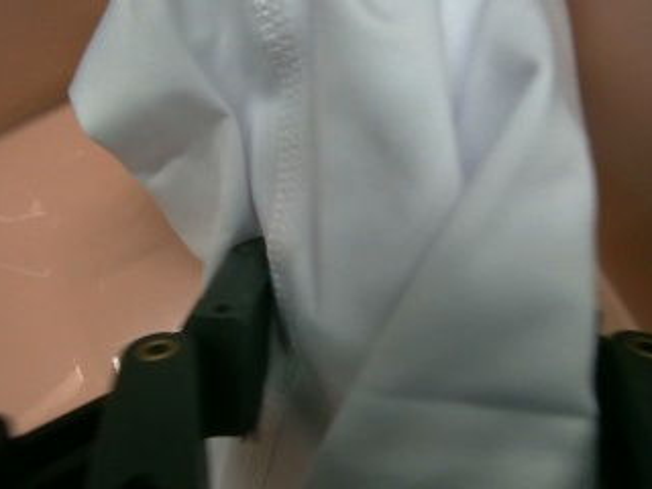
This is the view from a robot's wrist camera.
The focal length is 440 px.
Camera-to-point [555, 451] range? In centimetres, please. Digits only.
6

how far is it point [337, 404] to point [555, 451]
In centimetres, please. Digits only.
3

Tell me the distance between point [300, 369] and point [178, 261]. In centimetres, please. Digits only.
7

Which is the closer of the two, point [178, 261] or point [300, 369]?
point [300, 369]

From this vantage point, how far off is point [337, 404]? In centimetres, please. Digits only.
7

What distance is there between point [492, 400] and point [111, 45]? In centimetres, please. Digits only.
8

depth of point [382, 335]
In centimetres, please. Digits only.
7

